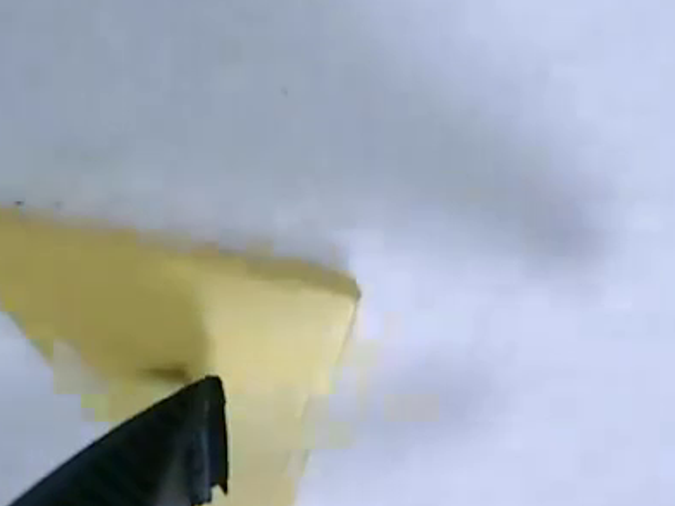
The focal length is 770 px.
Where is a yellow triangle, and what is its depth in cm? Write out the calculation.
Position in the image: (145, 302)
Edges: (84, 407), (275, 254)
Apparent size = sqrt((275 - 84)**2 + (407 - 254)**2) = 245 px
True size ~ 4.7 cm
Distance = focal length * true size / apparent size = 770 * 4.7 / 245 = 14.8 cm
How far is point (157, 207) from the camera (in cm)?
13.1
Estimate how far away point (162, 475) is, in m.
0.106
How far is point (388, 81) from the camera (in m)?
0.125
